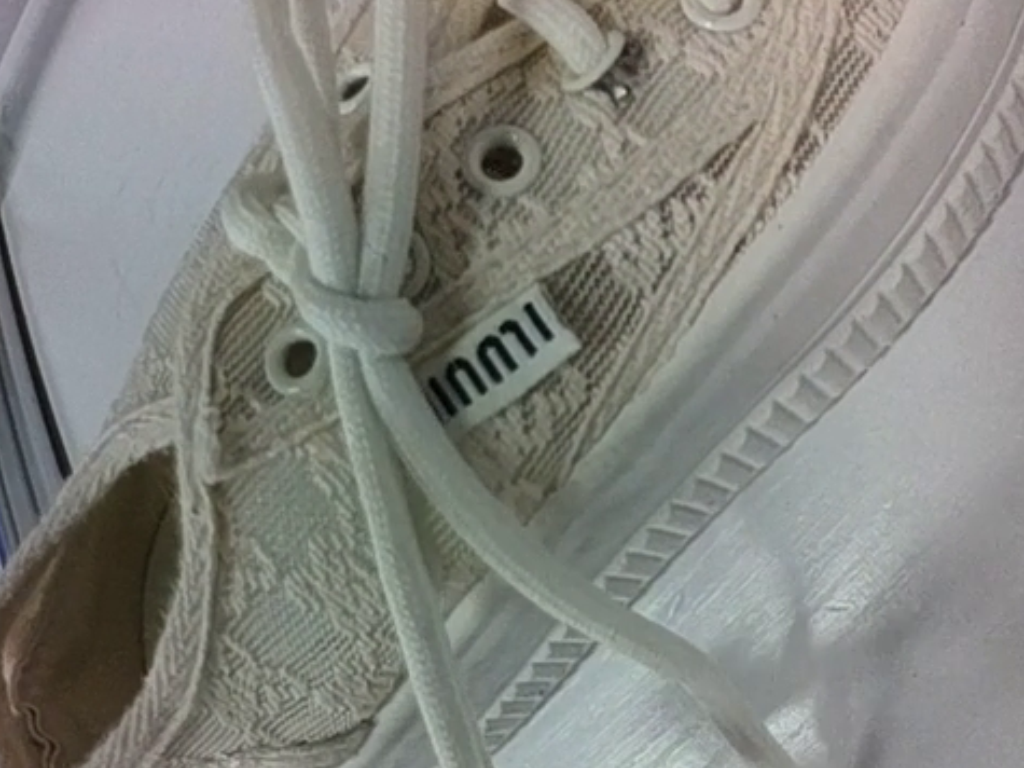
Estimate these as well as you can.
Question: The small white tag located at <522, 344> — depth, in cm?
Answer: around 7.3 cm

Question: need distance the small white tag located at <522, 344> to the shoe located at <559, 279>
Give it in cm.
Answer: around 0.8 cm

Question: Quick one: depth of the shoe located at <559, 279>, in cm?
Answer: around 7.4 cm

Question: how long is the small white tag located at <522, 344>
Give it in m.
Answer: around 0.016 m

